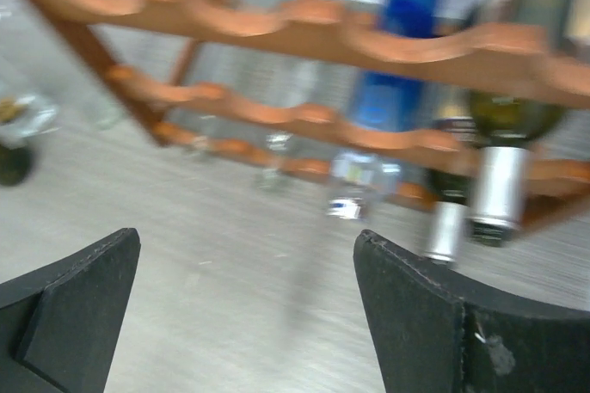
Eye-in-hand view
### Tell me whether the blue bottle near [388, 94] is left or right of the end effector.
With the gripper as reference, the blue bottle near [388, 94] sits to the right.

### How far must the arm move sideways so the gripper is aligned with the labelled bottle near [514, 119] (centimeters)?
For the fingers to line up with the labelled bottle near [514, 119], the hand should shift 19.1 centimeters to the right.

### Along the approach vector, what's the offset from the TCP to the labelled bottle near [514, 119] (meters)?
In the pointing direction, the distance still to close between the jaws and the labelled bottle near [514, 119] is 0.125 meters.

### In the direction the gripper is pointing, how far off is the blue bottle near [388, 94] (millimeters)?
The forward distance from the fingertips along the gripper's pointing direction to the blue bottle near [388, 94] is 238 millimeters.

